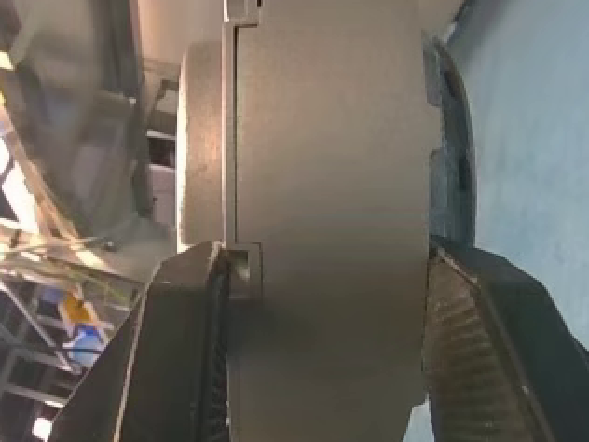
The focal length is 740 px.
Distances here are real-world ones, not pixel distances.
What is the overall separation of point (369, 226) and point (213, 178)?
0.024m

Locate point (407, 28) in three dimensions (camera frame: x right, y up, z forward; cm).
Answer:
(1.5, 2.6, 10.1)

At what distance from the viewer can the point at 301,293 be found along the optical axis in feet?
0.312

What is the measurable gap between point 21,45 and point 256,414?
61.8 cm

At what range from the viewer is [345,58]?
9.9 centimetres

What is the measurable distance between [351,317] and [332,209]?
0.014 m

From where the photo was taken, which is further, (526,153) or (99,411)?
(526,153)

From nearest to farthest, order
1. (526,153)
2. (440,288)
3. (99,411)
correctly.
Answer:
1. (99,411)
2. (440,288)
3. (526,153)

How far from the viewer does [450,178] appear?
110 millimetres

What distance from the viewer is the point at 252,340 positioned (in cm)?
9.8

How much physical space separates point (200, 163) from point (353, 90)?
0.024 meters

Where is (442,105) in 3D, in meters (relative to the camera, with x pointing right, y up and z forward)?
(0.022, 0.018, 0.113)

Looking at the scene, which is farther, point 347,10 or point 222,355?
point 347,10

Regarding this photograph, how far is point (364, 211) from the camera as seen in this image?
0.308 ft

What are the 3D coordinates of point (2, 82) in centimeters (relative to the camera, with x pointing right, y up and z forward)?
(-26.8, 12.7, 65.1)

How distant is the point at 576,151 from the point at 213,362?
1.250ft

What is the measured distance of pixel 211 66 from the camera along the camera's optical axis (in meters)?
0.110

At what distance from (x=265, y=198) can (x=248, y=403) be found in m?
0.030

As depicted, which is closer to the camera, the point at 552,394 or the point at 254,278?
the point at 552,394

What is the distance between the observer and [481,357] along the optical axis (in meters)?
0.077

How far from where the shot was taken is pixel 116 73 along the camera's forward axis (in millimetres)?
939

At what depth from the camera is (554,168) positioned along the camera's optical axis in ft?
1.450

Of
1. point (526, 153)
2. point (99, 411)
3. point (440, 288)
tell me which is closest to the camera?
point (99, 411)
